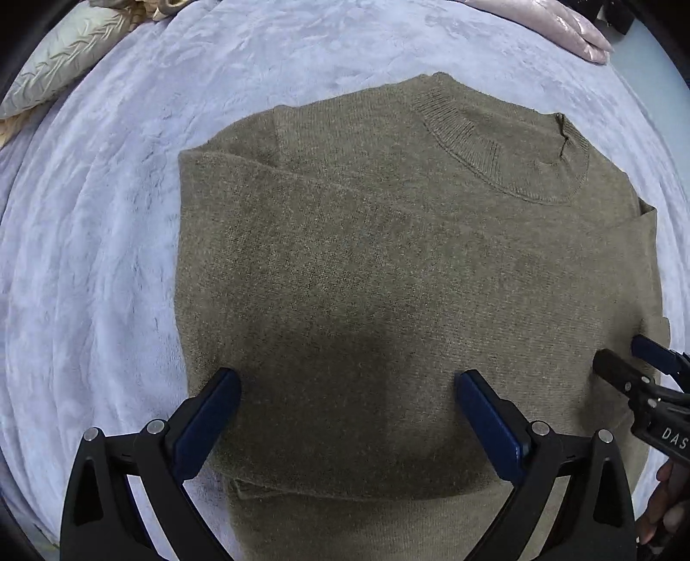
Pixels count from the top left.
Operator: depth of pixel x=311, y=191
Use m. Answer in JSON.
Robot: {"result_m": 0.132}
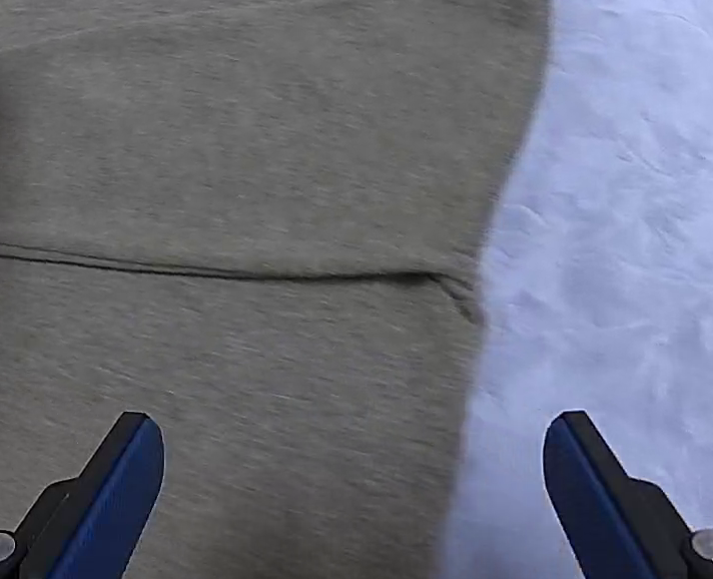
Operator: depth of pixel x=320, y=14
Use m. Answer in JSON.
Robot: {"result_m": 0.274}
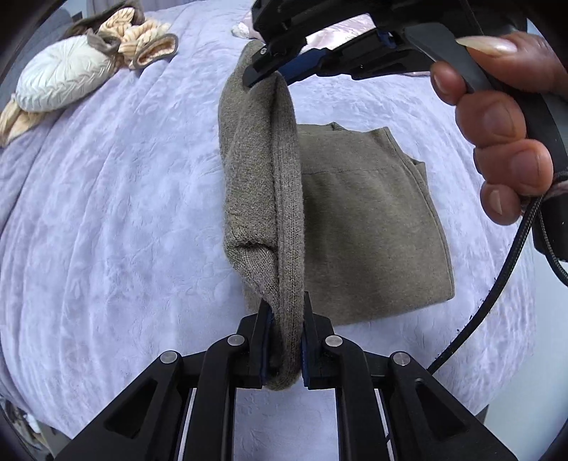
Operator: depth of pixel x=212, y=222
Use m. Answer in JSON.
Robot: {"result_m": 0.268}
